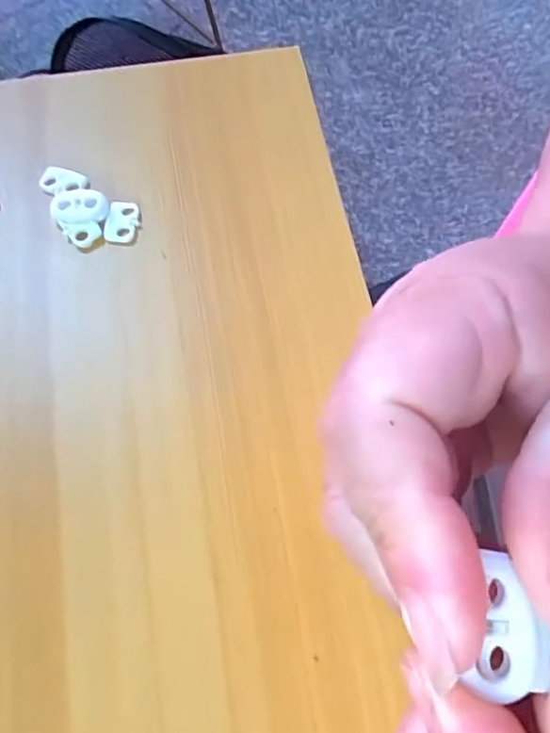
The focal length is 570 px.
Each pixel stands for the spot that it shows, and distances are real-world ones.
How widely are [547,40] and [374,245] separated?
0.574m

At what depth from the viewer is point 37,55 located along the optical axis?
1098 mm

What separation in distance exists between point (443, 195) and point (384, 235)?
12.2 cm

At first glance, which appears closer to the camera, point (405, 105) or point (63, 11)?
point (405, 105)

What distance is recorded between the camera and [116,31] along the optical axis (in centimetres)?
59.2

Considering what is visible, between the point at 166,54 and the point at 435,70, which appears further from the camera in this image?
the point at 435,70

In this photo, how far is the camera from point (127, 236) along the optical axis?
0.228 meters

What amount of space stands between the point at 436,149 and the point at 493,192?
0.122 m

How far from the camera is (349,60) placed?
105.5 centimetres

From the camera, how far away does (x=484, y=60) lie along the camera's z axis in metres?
1.034

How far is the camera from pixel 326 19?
43.58 inches

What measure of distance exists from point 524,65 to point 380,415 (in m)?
1.179

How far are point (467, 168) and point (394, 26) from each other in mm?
363

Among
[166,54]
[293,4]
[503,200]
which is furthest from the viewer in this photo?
[293,4]

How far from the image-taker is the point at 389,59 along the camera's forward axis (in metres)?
1.042

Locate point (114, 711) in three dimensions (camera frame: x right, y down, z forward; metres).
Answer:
(-0.047, 0.101, 0.168)

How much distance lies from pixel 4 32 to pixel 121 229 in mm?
1162

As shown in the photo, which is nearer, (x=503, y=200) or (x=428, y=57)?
(x=503, y=200)

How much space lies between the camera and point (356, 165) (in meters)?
0.947

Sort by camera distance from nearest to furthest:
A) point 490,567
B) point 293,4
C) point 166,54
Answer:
point 490,567 → point 166,54 → point 293,4

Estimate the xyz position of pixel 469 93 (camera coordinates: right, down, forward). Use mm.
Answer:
(341, -477, 1002)

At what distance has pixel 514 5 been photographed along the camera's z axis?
1.098 meters

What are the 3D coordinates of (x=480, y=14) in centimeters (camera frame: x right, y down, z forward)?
(39.3, -67.1, 109.2)
